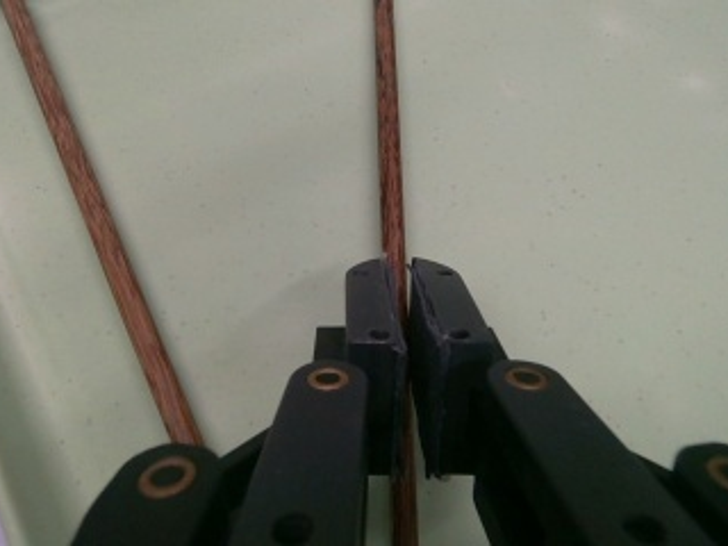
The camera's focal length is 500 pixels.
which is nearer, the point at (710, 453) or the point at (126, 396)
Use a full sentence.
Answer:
Looking at the point at (710, 453) and the point at (126, 396), what sits nearer the lens is the point at (710, 453).
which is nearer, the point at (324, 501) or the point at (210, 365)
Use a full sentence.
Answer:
Looking at the point at (324, 501) and the point at (210, 365), what sits nearer the lens is the point at (324, 501).
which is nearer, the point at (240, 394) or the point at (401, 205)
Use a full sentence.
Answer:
Looking at the point at (240, 394) and the point at (401, 205), what sits nearer the lens is the point at (240, 394).
